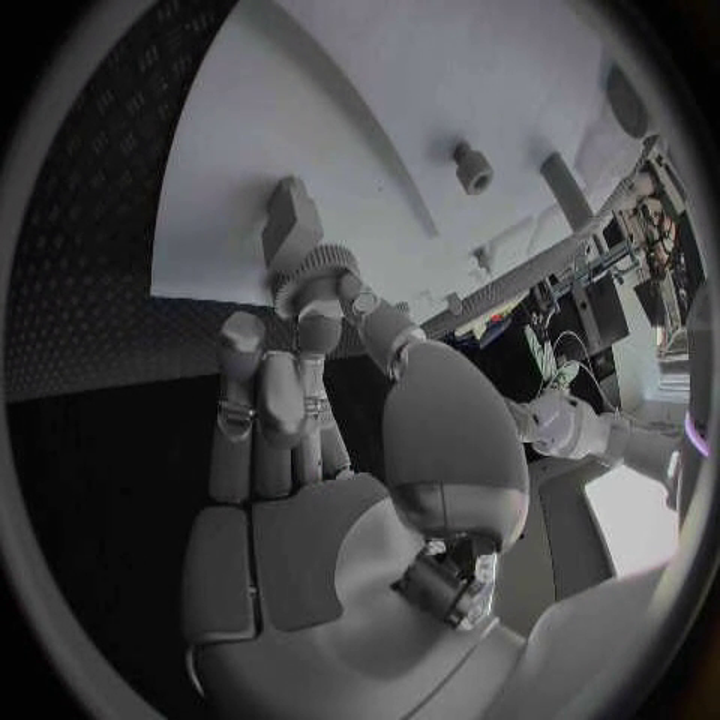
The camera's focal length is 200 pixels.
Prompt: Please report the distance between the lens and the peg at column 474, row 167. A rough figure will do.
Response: 52 mm

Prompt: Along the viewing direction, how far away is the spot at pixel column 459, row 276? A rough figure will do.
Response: 222 mm

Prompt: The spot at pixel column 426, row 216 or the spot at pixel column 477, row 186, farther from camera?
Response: the spot at pixel column 426, row 216

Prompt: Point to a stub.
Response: column 288, row 209

